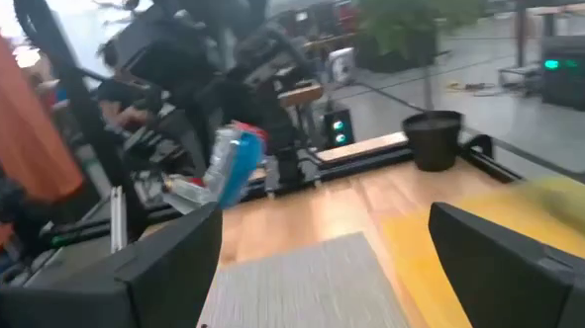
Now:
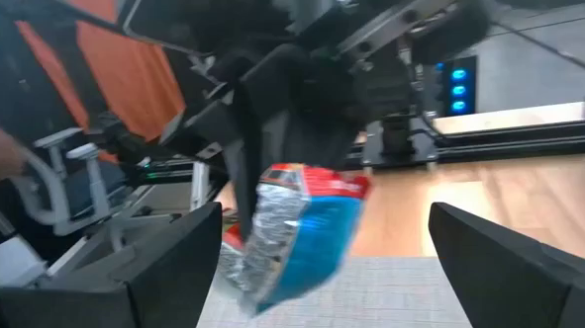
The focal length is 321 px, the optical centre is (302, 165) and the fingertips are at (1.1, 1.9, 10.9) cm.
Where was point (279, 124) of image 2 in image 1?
[218, 117]
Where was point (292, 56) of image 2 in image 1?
[224, 82]
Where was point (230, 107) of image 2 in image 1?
[185, 114]
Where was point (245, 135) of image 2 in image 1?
[196, 129]
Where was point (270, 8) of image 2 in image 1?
[206, 62]
